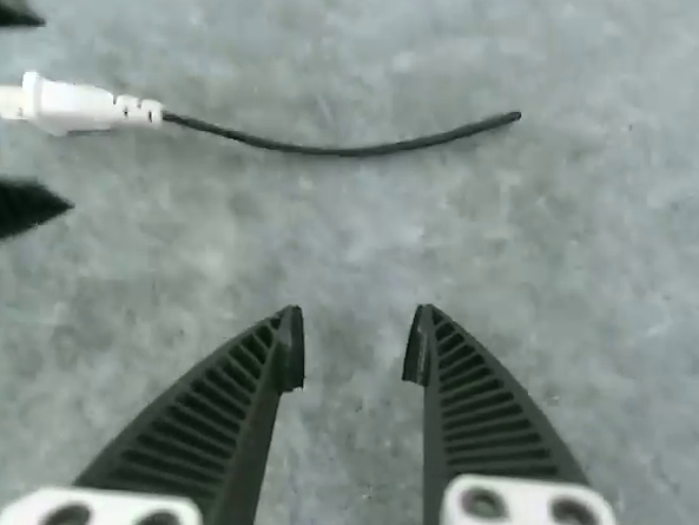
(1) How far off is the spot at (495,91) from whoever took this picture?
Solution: Somewhere near 26.5 centimeters.
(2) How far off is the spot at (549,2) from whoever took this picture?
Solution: Somewhere near 29.0 centimeters.
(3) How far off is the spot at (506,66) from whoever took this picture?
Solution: Somewhere near 27.1 centimeters.
